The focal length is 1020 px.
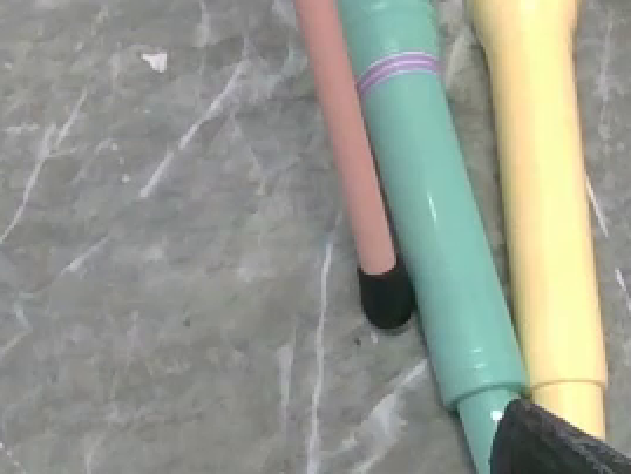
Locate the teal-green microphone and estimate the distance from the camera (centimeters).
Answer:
(430, 198), 39.7 centimeters

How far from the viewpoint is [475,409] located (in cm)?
36.9

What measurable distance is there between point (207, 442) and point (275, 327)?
54 mm

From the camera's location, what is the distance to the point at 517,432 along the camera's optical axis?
13.9cm

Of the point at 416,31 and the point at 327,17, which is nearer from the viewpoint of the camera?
the point at 327,17

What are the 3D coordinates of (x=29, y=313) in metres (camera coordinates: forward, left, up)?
(0.376, 0.109, -0.029)

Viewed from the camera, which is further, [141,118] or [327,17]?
[141,118]

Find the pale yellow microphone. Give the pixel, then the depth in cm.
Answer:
(543, 174), 41.2 cm

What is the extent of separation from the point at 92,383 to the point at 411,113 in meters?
0.164

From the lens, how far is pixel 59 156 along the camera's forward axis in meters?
0.412

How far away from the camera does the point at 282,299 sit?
1.309 feet

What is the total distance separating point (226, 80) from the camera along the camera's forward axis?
44.5 cm

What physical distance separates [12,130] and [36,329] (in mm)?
91

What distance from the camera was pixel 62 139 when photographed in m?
0.416

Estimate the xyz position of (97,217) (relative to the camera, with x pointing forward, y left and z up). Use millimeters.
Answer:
(402, 88, 8)

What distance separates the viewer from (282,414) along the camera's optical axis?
37.6 cm

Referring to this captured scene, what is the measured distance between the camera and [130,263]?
394mm

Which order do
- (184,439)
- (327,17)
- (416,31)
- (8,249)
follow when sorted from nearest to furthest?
(327,17)
(184,439)
(8,249)
(416,31)

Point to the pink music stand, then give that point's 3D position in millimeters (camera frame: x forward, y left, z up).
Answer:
(313,10), at (327, 2, 71)
